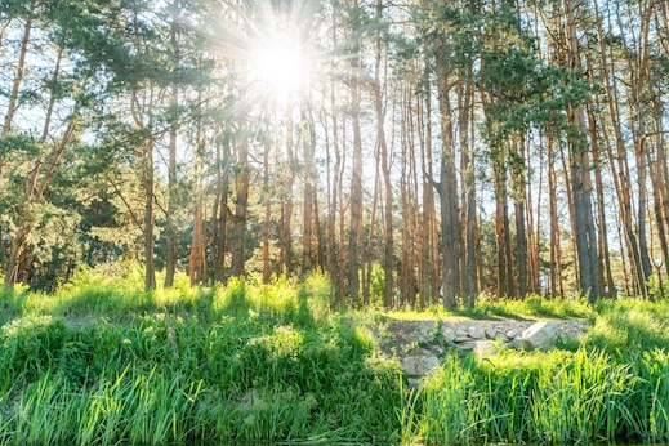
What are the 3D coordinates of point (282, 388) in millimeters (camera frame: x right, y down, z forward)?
(-605, 1954, 6578)

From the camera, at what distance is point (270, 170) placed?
44.9 ft

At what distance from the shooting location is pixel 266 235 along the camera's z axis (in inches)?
766

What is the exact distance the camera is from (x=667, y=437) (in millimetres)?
5326

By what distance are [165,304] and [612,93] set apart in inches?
633

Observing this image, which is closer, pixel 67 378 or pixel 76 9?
pixel 67 378

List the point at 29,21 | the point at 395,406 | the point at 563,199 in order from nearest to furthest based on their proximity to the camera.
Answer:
the point at 395,406
the point at 29,21
the point at 563,199

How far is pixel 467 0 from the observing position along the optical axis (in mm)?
13719

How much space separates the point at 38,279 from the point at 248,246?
10.6 metres

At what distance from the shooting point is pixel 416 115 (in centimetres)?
2057

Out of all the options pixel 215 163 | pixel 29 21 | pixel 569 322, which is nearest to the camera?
pixel 569 322

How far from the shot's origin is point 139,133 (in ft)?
34.8

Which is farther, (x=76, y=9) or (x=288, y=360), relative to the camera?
(x=76, y=9)

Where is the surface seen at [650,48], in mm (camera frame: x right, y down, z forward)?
(9959, -5506, 17260)

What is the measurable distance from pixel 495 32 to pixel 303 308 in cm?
804

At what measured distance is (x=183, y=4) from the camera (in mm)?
12915

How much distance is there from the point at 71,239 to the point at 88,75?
7501mm

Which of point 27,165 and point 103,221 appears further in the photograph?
point 103,221

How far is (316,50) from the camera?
43.0 ft

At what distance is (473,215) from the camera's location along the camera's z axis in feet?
53.6

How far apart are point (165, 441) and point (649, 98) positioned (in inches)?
675

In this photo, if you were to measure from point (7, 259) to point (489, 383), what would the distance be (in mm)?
26573

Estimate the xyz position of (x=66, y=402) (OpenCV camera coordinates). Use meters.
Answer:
(-2.74, 1.84, 5.78)
